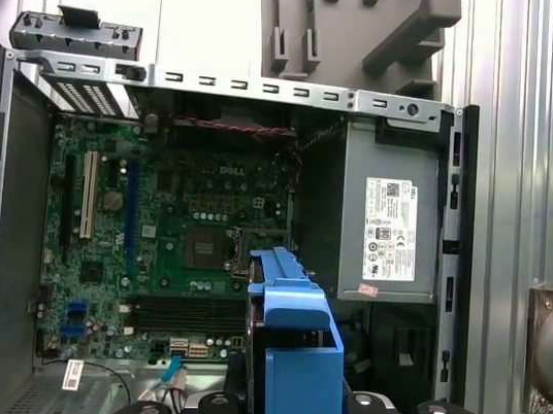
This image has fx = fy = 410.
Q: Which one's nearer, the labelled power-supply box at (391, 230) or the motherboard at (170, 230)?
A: labelled power-supply box
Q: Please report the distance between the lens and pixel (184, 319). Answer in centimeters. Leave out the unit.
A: 41.2
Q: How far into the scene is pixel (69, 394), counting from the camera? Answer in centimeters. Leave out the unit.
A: 35.3
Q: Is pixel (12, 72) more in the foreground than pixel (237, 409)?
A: No
